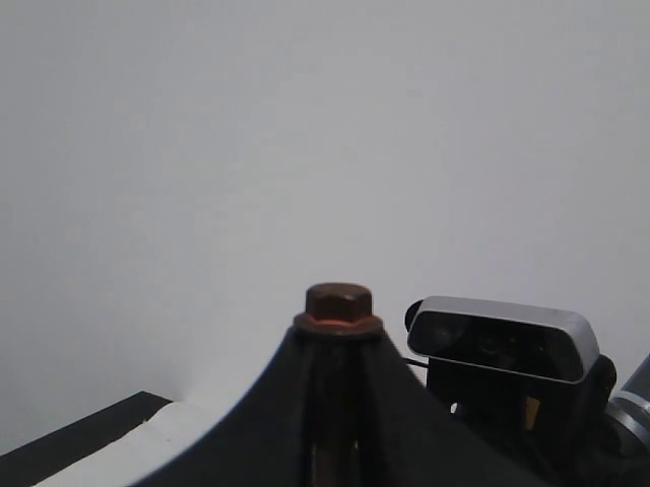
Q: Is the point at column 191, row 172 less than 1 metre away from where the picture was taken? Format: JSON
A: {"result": true}
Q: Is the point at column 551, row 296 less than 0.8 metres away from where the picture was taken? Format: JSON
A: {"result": true}
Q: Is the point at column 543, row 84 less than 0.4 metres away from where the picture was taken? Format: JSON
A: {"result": false}
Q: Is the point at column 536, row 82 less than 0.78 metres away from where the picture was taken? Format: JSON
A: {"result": true}
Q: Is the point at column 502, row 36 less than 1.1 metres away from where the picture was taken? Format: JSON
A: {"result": true}
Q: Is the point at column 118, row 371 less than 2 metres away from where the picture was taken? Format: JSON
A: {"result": true}
